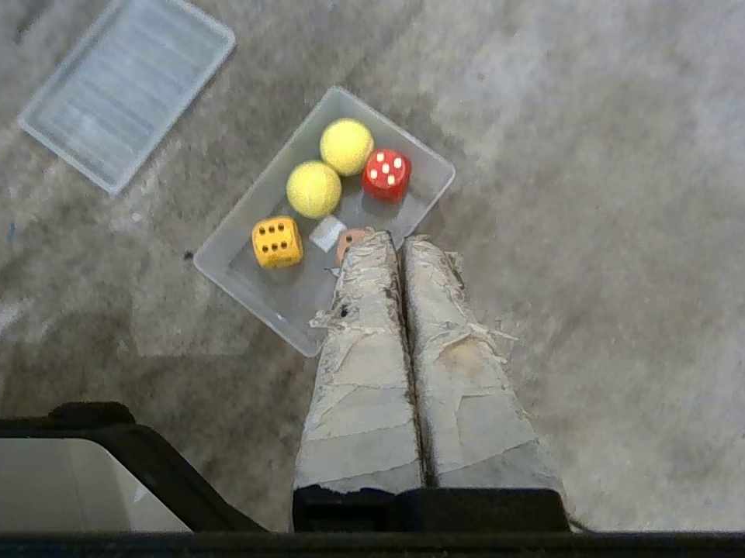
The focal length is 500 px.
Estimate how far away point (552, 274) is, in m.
0.609
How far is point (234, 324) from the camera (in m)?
0.626
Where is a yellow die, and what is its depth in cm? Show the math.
Pixel: (278, 249)
Endpoints: (271, 218), (282, 267)
Span in pixels = sqrt((282 - 271)**2 + (267 - 218)**2) = 50 px
Actual span ~ 5.9 cm
Depth = focal length * actual span / span in pixels = 500 * 5.9 / 50 = 59.0 cm
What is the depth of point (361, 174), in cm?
64.0
